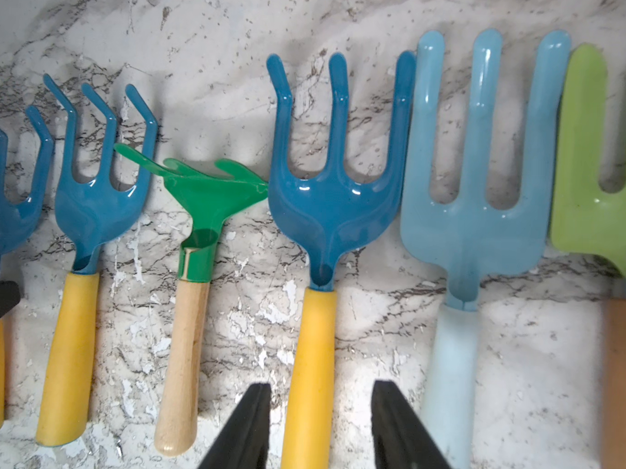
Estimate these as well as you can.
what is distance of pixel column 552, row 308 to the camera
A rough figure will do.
Pixel column 552, row 308 sits about 15 cm away.
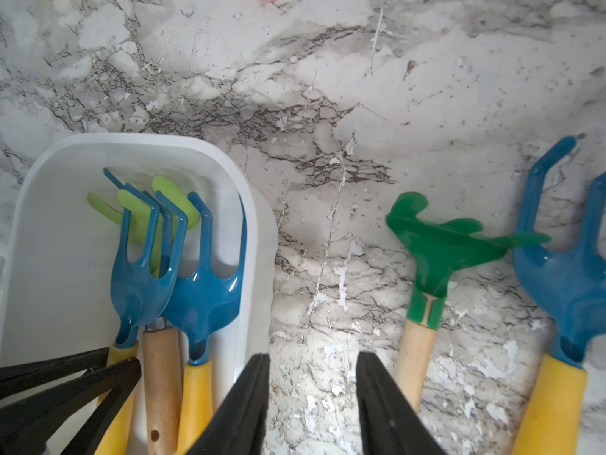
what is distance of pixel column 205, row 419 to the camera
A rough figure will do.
Pixel column 205, row 419 sits about 16 cm away.
